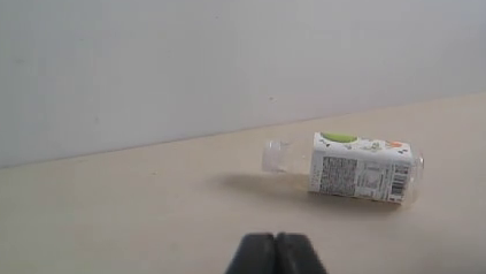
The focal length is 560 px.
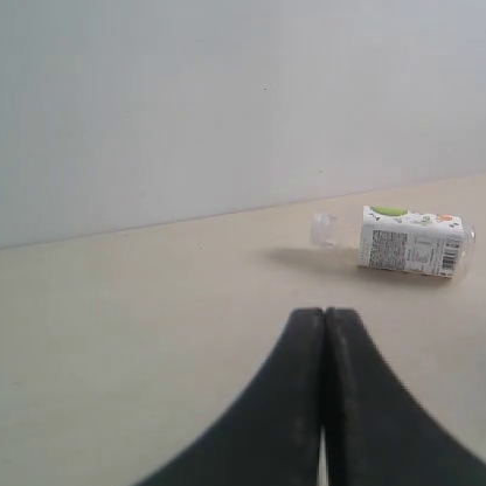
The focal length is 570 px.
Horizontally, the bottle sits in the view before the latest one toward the right.
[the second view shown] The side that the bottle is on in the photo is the right.
